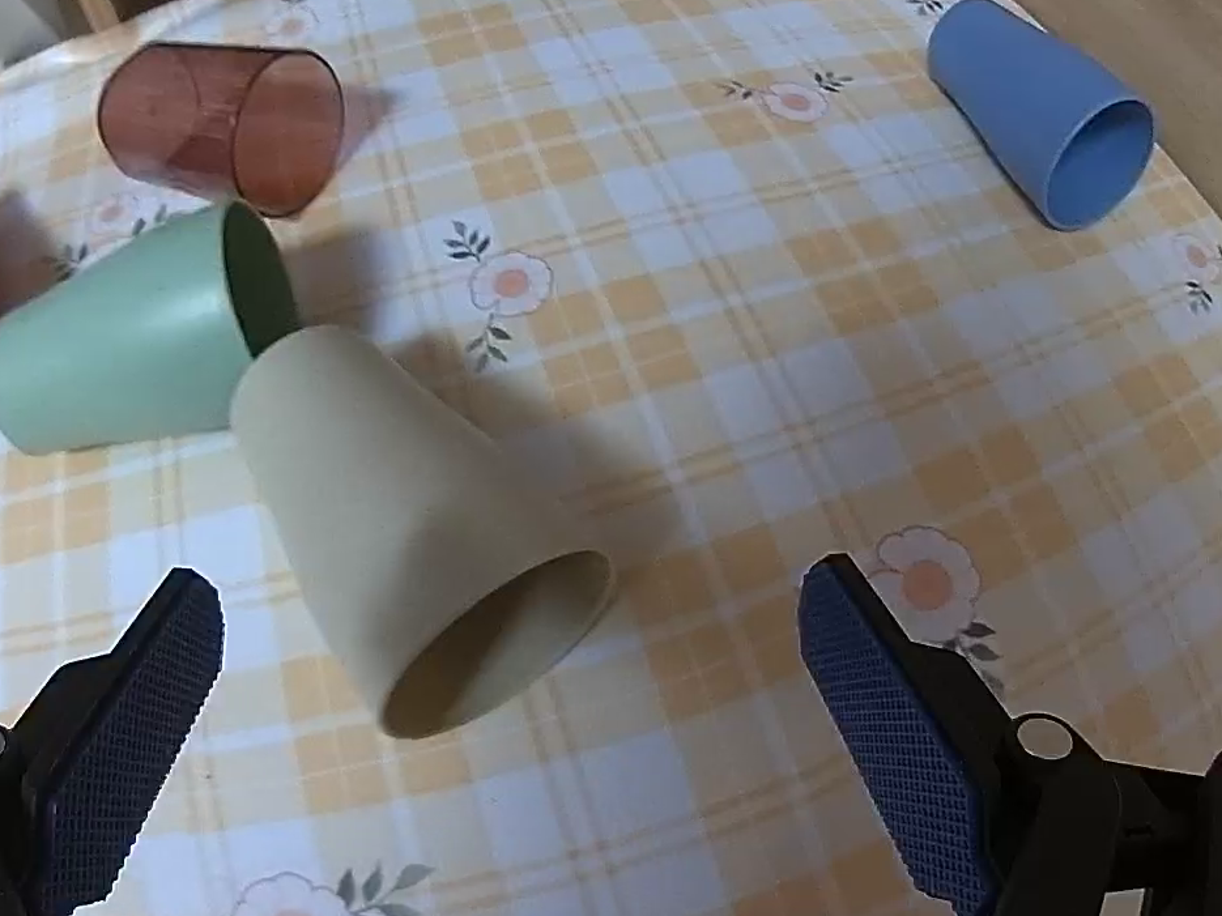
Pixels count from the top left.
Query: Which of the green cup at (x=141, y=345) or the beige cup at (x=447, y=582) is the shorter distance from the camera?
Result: beige cup
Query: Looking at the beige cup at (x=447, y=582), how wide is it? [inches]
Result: 2.4
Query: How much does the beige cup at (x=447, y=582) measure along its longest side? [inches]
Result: 4.7
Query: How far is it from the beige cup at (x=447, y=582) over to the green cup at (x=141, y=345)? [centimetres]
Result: 12.5
